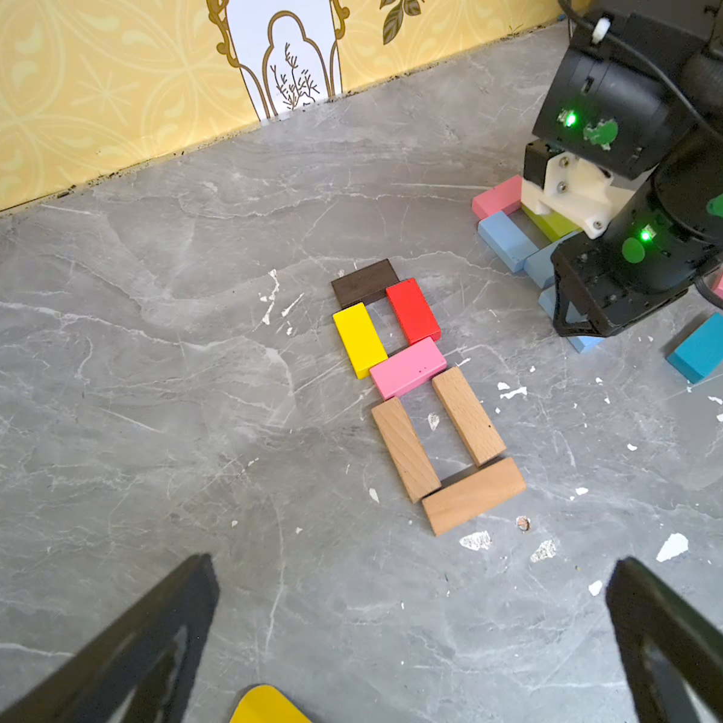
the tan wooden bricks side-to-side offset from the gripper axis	50 millimetres to the right.
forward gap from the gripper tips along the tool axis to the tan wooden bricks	201 millimetres.
